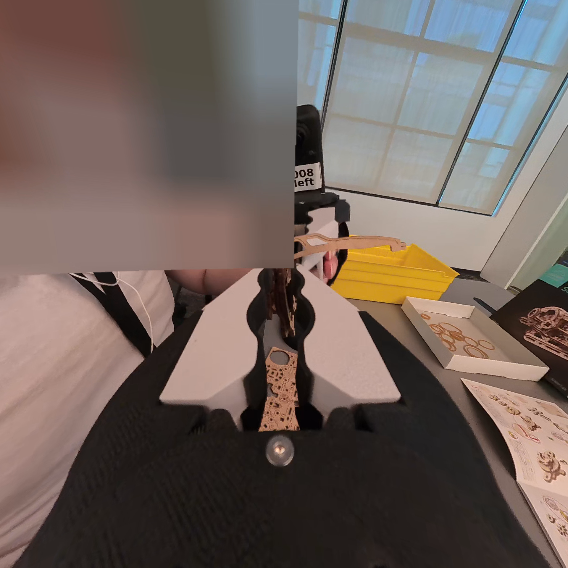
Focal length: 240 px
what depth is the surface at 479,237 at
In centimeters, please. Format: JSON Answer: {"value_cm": 304.7}
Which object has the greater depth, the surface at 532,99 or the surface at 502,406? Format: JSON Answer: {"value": "surface at 532,99"}
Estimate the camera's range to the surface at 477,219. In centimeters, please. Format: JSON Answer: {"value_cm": 294.3}
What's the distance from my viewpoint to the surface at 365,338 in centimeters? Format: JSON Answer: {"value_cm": 8.2}
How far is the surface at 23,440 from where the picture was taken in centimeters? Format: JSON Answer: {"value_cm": 16.2}
